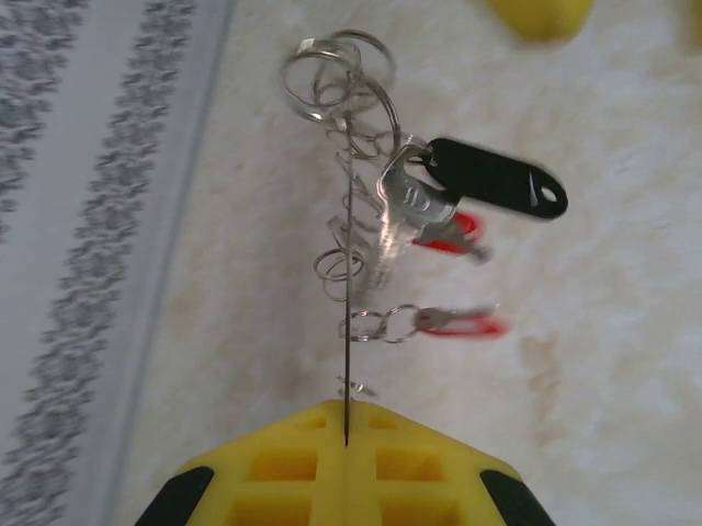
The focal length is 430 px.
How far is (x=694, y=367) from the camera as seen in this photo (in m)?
0.27

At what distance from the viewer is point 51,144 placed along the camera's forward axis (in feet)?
1.54

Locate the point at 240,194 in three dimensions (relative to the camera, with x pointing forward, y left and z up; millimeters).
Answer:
(525, 125, 88)

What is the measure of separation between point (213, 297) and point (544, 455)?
36.4 cm

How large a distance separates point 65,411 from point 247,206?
0.30 meters

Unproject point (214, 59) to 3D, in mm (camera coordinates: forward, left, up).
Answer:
(658, 198, 318)

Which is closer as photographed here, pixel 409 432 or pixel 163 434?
pixel 409 432

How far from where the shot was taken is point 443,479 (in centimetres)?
6.7

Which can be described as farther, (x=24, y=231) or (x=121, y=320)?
(x=121, y=320)

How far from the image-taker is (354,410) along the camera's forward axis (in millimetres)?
85

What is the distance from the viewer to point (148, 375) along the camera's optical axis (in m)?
0.51

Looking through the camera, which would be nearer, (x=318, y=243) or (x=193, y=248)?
(x=318, y=243)

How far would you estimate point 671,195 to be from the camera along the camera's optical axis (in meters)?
0.30

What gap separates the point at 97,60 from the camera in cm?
51.8

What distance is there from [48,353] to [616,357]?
529mm

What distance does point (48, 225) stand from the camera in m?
0.47

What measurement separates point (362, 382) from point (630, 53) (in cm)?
34.9

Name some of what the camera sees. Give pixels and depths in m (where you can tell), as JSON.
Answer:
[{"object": "black tag", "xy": [496, 181], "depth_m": 0.129}, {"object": "keyring", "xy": [369, 336]}]
